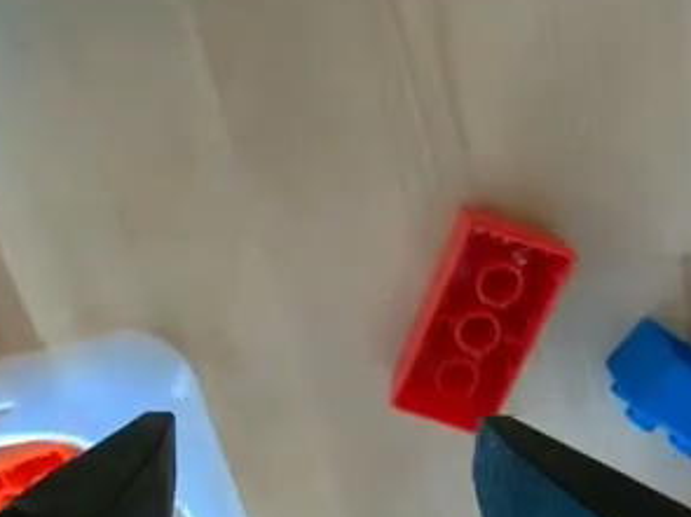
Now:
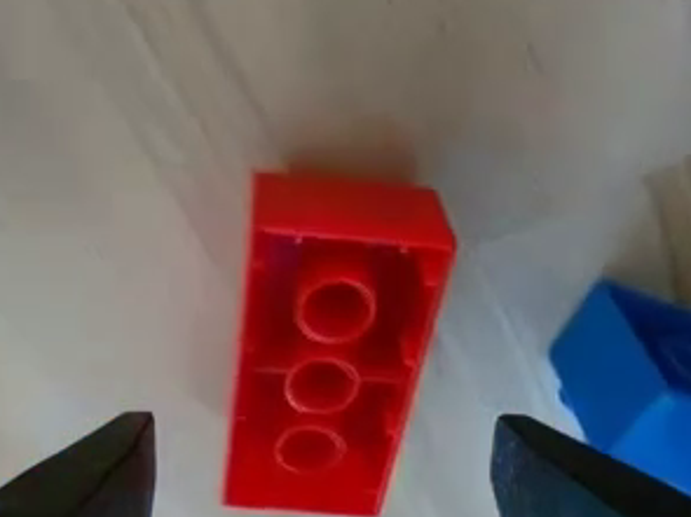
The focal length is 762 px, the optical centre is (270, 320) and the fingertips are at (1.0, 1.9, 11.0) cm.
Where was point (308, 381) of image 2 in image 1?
[469, 330]
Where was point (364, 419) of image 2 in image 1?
[493, 367]
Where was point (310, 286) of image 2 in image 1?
[488, 267]
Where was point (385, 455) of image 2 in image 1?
[501, 393]
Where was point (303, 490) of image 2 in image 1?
[446, 405]
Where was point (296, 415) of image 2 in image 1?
[457, 351]
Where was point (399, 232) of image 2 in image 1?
[544, 244]
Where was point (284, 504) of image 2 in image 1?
[432, 413]
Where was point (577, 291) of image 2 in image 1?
[630, 323]
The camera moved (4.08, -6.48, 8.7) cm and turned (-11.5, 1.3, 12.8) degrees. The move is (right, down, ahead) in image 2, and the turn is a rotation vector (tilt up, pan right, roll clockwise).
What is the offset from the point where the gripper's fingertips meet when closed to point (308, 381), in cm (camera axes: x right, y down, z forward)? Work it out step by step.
In image 1: (469, 330)
Lens distortion: small
Corrected for the turn = (469, 330) rotated by (11.5, -1.3, -12.8) degrees = (435, 133)
Parallax in y = 133 - 381 = -248 px
Pixels from centre = 133 - 320 = -187 px
Depth = (focal length * move down - pixels from centre * move ahead) / parallax = (762 * (-6.48) - (-187) * 8.7) / (-248) = (-4937.76 - (-1626.9)) / (-248) = -3310.86 / (-248) = 13.4 cm
Right of the camera = (x - centre x) * depth / focal length = (308 - 270) * 13.4 / 762 = 0.7 cm
Down from the camera = (y - centre y) * depth / focal length = (381 - 320) * 13.4 / 762 = 1.1 cm
Offset = (right, down, depth) - fingertips = (0.7, 1.1, 13.4) - (1.0, 1.9, 11.0) = (-0.3, -0.8, 2.4) cm
Would closing now pinch that exact spot? no
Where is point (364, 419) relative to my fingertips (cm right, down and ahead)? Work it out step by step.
In image 1: (493, 367)
Lens distortion: small
Corrected for the turn = (493, 367) rotated by (11.5, -1.3, -12.8) degrees = (465, 165)
Parallax in y = 165 - 419 = -254 px
Pixels from centre = 165 - 320 = -155 px
Depth = (focal length * move down - pixels from centre * move ahead) / parallax = (762 * (-6.48) - (-155) * 8.7) / (-254) = (-4937.76 - (-1348.5)) / (-254) = -3589.26 / (-254) = 14.1 cm
Right of the camera = (x - centre x) * depth / focal length = (364 - 270) * 14.1 / 762 = 1.7 cm
Down from the camera = (y - centre y) * depth / focal length = (419 - 320) * 14.1 / 762 = 1.8 cm
Offset = (right, down, depth) - fingertips = (1.7, 1.8, 14.1) - (1.0, 1.9, 11.0) = (0.7, -0.1, 3.1) cm
Would closing now pinch that exact spot? no
